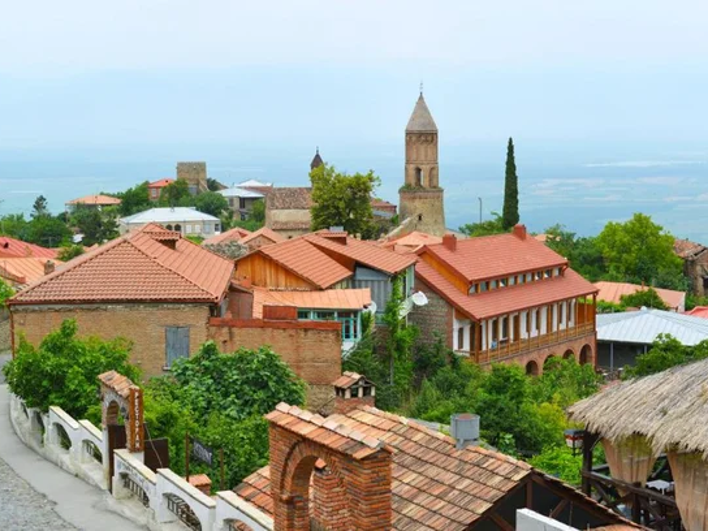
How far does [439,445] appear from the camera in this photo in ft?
45.1

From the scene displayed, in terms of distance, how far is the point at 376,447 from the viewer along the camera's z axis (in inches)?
398

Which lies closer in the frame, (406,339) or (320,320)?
(320,320)

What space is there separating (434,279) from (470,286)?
1.54 m

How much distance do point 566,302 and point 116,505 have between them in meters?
34.0

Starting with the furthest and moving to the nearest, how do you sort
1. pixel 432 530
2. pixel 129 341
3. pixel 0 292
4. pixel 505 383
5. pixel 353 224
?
pixel 353 224, pixel 0 292, pixel 505 383, pixel 129 341, pixel 432 530

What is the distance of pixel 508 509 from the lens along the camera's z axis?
12514 millimetres

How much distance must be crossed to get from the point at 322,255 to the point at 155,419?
17272 mm

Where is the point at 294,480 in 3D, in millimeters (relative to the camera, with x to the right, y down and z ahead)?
(-587, 2134, 11271)

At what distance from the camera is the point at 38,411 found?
2170cm

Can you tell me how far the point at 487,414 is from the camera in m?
27.2

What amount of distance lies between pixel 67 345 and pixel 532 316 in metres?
25.9

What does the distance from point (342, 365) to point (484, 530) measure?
1904 cm

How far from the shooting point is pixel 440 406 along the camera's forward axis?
30633 mm

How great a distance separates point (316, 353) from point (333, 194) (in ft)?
120

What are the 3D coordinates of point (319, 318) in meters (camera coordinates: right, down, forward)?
(-0.97, 1.49, 32.12)

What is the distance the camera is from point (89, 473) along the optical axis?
17.9 meters

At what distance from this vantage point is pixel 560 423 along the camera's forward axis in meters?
29.4

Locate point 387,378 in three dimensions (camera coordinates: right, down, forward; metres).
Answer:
(1.01, 3.42, 34.57)

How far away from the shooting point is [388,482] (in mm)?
10282

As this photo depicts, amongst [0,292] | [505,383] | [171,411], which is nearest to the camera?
[171,411]

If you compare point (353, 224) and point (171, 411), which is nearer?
point (171, 411)

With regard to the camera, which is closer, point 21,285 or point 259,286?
point 259,286
